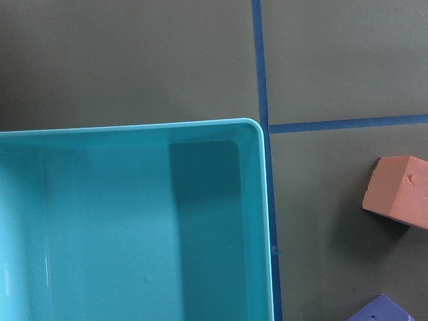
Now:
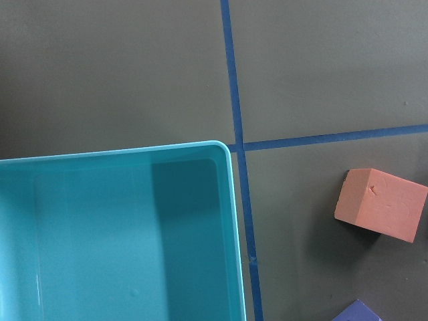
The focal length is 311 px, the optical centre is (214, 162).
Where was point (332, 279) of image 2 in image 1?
[356, 272]
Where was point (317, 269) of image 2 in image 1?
[341, 261]
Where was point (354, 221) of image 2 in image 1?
[388, 212]
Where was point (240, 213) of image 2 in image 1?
hidden
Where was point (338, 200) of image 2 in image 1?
[366, 189]
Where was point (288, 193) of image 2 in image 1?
[314, 180]
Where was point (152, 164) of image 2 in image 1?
[170, 144]
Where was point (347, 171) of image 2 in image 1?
[378, 159]
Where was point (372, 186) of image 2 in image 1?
[409, 175]
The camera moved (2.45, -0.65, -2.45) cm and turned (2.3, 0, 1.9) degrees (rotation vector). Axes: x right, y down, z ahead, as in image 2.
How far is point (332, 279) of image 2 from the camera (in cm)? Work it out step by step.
In image 1: (356, 272)
Lens distortion: small
Corrected for the turn = (356, 272) rotated by (-2.3, 0, -1.9) degrees = (362, 281)
Disparity in x = 362 − 332 = 30 px
Pixels from centre = 362 − 214 = 148 px
Depth = (focal length × move right − pixels from centre × move ahead) / disparity = (311 × 2.45 − 148 × (-2.45)) / 30 = (761.95 − (-362.6)) / 30 = 1124.55 / 30 = 37.5 cm
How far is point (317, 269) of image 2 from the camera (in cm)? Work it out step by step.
In image 1: (341, 261)
Lens distortion: small
Corrected for the turn = (341, 261) rotated by (-2.3, 0, -1.9) degrees = (346, 271)
Disparity in x = 346 − 317 = 29 px
Pixels from centre = 346 − 214 = 132 px
Depth = (focal length × move right − pixels from centre × move ahead) / disparity = (311 × 2.45 − 132 × (-2.45)) / 29 = (761.95 − (-323.4)) / 29 = 1085.35 / 29 = 37.4 cm
